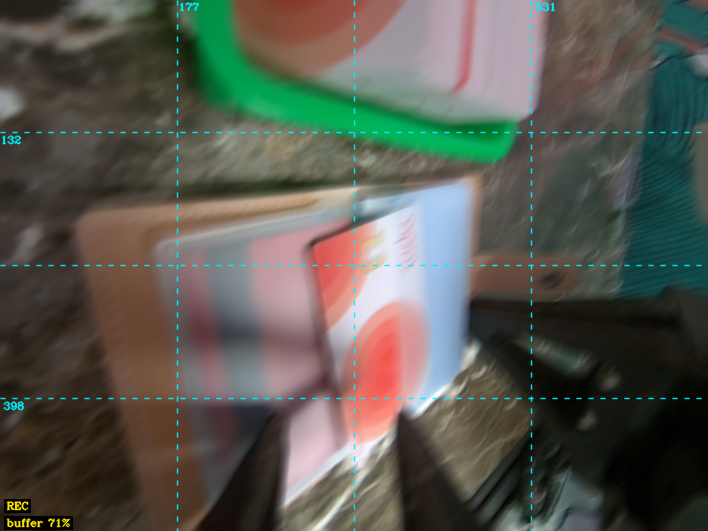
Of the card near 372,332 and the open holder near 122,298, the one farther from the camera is the card.
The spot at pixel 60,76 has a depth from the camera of 6cm.
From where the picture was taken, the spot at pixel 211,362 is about 8cm away.
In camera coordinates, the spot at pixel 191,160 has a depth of 7cm.
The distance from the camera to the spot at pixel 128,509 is 8cm.
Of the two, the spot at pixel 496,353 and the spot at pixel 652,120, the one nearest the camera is the spot at pixel 496,353.
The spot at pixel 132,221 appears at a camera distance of 6cm.
